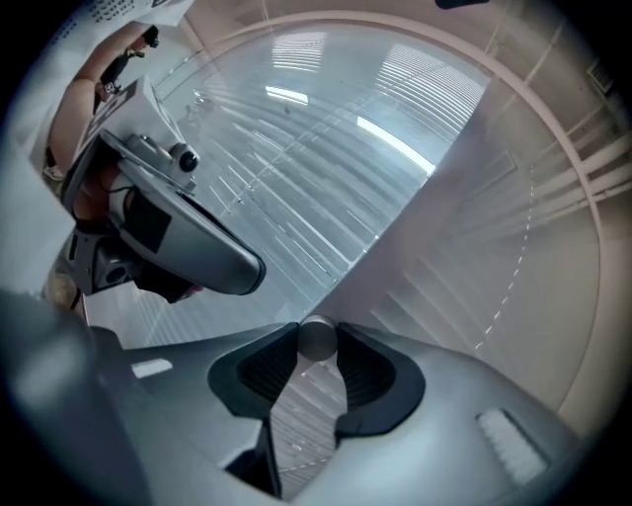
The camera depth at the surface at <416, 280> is 0.13 meters.
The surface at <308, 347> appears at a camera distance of 0.10 meters.
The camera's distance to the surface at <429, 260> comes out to 0.13 meters.
